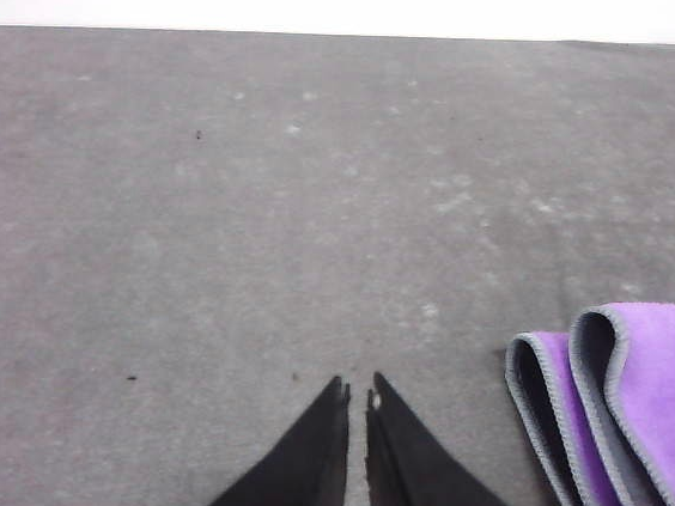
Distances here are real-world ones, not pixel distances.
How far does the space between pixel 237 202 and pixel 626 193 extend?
29.3cm

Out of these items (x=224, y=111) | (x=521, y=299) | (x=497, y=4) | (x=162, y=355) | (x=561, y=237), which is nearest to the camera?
(x=162, y=355)

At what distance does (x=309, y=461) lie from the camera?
0.284ft

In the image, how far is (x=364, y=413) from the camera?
11.0cm

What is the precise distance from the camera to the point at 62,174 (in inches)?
15.47

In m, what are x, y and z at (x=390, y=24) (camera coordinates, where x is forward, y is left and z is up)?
(0.697, -0.068, 0.291)

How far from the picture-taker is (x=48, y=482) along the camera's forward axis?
212mm

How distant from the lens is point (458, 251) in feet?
1.129

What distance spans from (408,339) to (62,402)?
163 millimetres

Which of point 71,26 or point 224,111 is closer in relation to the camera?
point 224,111

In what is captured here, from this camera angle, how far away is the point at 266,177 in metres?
0.405

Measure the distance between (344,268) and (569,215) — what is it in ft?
0.574

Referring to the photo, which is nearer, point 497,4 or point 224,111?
point 224,111

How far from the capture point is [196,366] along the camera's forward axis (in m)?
0.261

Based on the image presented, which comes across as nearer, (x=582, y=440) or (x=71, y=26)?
(x=582, y=440)

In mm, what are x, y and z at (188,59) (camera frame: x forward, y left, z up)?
(594, 159, 207)

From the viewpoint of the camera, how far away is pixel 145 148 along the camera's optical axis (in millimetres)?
429

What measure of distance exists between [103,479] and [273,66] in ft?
1.559

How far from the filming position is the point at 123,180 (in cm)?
39.1

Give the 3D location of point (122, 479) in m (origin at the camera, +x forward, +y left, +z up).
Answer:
(0.215, 0.084, -0.088)

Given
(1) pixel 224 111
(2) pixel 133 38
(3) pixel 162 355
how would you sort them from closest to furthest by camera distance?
(3) pixel 162 355
(1) pixel 224 111
(2) pixel 133 38

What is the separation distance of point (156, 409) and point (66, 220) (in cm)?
16.7

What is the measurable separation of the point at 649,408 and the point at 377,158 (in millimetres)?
276
